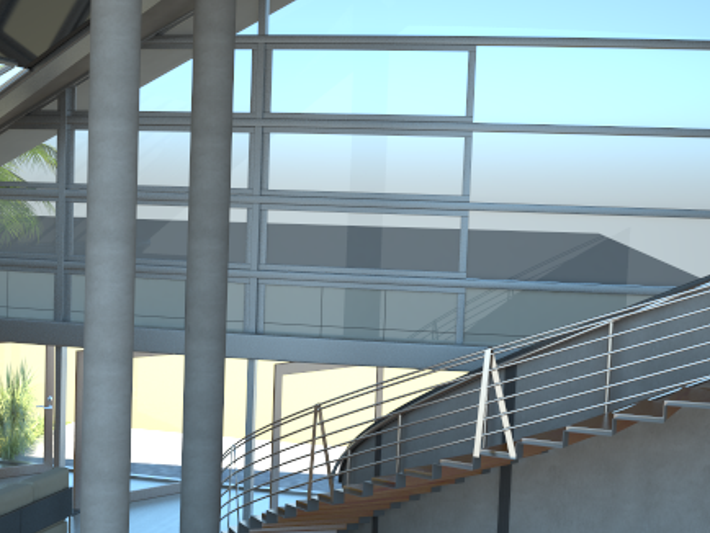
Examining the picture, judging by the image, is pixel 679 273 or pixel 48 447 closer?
pixel 679 273

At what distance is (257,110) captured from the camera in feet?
56.1

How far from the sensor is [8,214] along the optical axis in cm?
1815

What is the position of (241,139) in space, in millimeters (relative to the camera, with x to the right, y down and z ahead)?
(-1347, -1494, 17211)

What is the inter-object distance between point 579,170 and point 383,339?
2.94 metres

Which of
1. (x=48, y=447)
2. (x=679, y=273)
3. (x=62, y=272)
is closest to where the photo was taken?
(x=679, y=273)

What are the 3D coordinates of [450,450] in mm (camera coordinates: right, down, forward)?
(825, 1590, 12505)

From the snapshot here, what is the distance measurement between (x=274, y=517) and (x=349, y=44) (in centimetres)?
641

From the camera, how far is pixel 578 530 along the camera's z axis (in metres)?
11.7

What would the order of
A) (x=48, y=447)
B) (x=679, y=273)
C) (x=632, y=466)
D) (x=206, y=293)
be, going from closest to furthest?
1. (x=632, y=466)
2. (x=206, y=293)
3. (x=679, y=273)
4. (x=48, y=447)

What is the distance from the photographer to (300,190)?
1706 cm

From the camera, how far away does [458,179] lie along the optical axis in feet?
54.9

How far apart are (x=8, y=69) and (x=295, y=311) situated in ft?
14.0

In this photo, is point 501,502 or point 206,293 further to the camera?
point 206,293

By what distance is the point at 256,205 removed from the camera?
17.1m

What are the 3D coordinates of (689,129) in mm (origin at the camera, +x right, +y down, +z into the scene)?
(3709, -1507, 16425)

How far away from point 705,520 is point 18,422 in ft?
36.0

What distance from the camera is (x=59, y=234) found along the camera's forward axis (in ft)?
58.5

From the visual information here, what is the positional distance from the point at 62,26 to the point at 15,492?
500 cm

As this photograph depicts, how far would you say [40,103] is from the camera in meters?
17.9

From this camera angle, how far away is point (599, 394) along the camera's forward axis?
1158cm

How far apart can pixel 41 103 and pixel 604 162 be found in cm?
684
